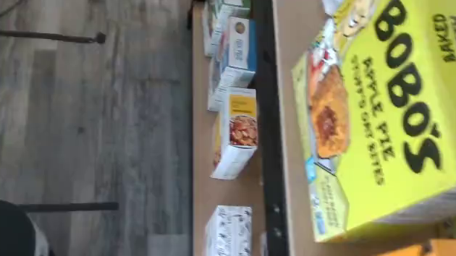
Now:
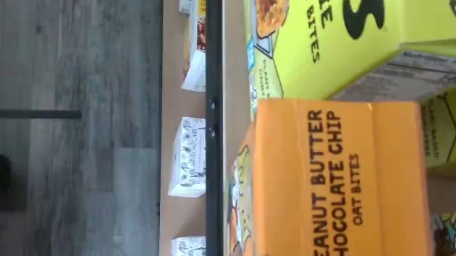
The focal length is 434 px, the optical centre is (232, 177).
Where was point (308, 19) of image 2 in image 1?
[370, 152]
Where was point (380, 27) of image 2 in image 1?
[438, 169]
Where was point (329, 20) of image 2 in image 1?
[391, 156]
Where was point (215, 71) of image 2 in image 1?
[275, 179]
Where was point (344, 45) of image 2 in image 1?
[406, 176]
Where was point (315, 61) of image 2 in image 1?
[379, 183]
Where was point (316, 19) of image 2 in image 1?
[378, 153]
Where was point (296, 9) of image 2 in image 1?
[357, 142]
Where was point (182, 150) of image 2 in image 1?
[218, 236]
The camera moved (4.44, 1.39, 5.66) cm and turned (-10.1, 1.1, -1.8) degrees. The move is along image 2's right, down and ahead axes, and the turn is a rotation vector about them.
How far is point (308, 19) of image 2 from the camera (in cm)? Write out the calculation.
Match in image 1: (370, 152)
Lens distortion: small
Corrected for the turn = (370, 152) rotated by (10.1, -1.1, 1.8) degrees = (366, 78)
Disparity in y = 78 − 19 = 59 px
Pixels from centre = 78 − 177 = -99 px
Depth = (focal length × move down − pixels from centre × move ahead) ÷ disparity = (434 × 1.39 − (-99) × 5.66) ÷ 59 = (603.26 − (-560.34)) ÷ 59 = 1163.6 ÷ 59 = 19.7 cm
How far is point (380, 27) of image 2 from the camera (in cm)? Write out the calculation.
Match in image 1: (438, 169)
Lens distortion: small
Corrected for the turn = (438, 169) rotated by (10.1, -1.1, 1.8) degrees = (433, 98)
Disparity in y = 98 − 27 = 71 px
Pixels from centre = 98 − 177 = -79 px
Depth = (focal length × move down − pixels from centre × move ahead) ÷ disparity = (434 × 1.39 − (-79) × 5.66) ÷ 71 = (603.26 − (-447.14)) ÷ 71 = 1050.4 ÷ 71 = 14.8 cm
